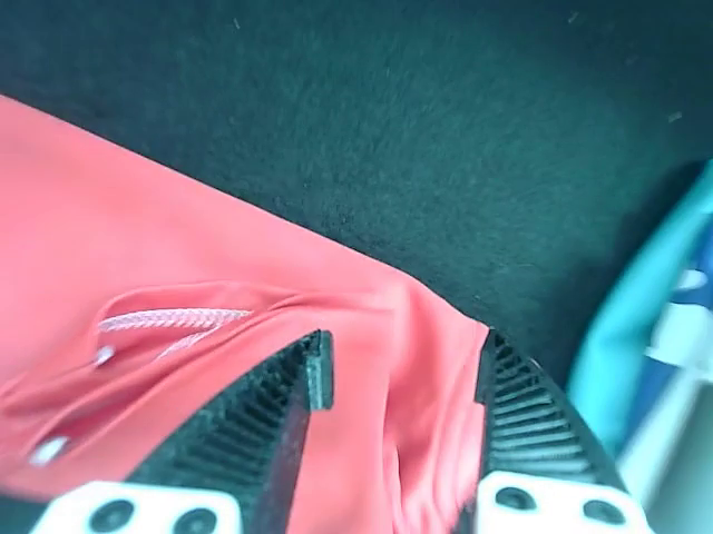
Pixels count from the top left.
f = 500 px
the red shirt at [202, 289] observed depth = 17.9 centimetres
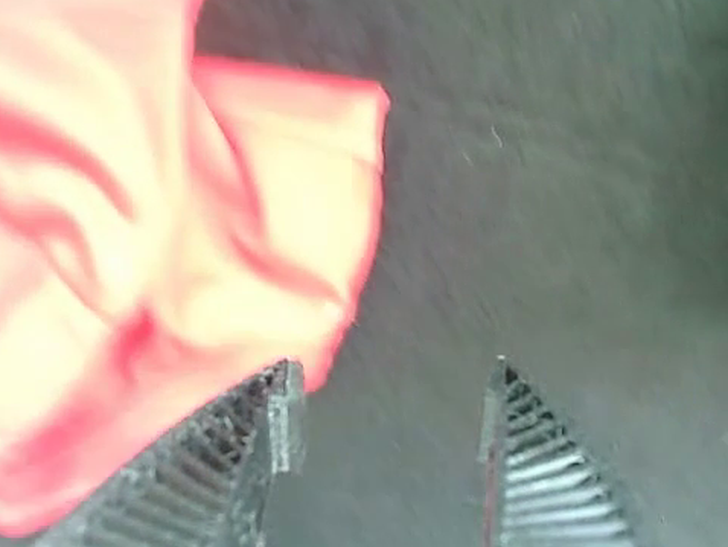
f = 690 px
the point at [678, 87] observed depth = 22.3 centimetres
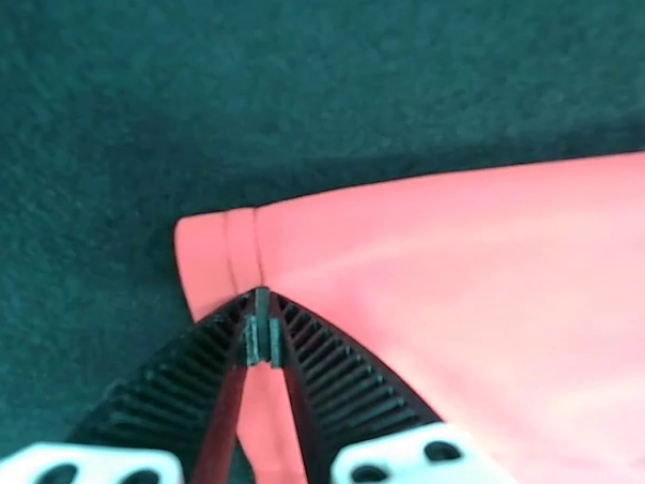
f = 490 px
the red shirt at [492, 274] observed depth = 14.0 centimetres
